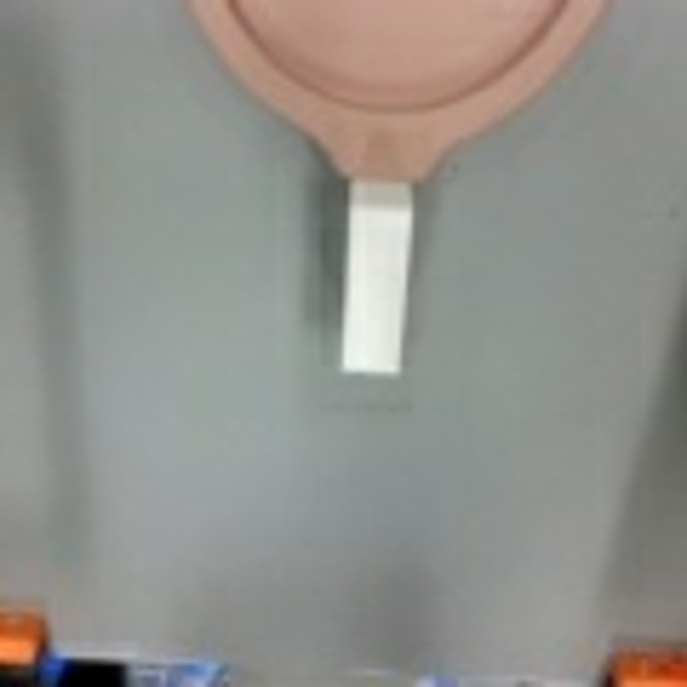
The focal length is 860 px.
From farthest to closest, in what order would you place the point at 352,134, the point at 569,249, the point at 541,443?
the point at 541,443 → the point at 569,249 → the point at 352,134

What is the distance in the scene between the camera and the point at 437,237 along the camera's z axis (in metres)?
0.310

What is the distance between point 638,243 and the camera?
30.9 centimetres

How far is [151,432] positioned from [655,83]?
0.742 feet

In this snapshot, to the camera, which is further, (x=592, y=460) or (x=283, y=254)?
(x=592, y=460)

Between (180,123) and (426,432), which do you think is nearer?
(180,123)

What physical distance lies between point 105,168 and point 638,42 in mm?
179

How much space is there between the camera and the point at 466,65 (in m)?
0.272

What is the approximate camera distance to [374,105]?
276mm

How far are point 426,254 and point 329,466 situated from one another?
101 millimetres

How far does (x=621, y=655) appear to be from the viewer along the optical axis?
0.408 m

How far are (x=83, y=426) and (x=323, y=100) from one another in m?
0.168

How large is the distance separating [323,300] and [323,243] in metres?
0.023

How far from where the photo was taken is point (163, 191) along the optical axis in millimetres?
302

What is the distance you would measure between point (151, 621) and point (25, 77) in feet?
0.792

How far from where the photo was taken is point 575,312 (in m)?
0.323

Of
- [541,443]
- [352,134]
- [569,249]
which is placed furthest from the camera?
[541,443]

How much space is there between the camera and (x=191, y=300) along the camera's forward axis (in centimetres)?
32.3

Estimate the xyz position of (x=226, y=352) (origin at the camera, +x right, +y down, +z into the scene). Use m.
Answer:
(-0.056, -0.007, 0.334)

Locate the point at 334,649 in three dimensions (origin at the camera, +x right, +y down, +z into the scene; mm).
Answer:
(-17, 131, 410)

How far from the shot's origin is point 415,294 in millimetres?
321

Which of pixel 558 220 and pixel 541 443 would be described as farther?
pixel 541 443

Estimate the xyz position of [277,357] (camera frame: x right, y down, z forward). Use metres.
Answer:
(-0.036, -0.005, 0.335)
